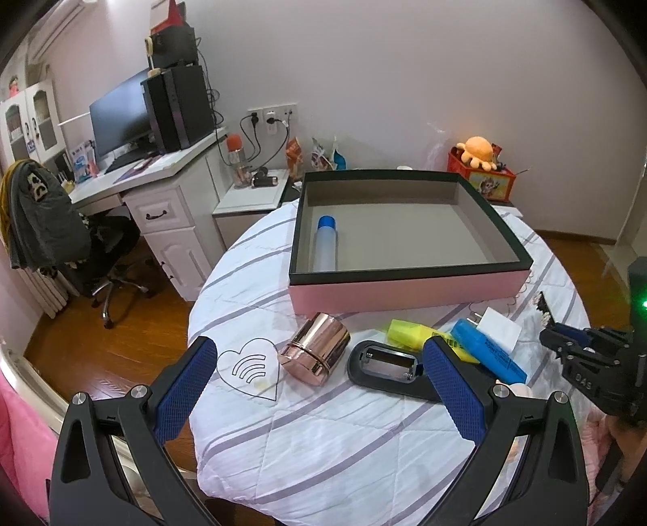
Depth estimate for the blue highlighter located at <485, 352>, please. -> 183 mm
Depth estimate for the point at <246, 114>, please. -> 1032 mm
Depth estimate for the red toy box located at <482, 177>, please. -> 925 mm
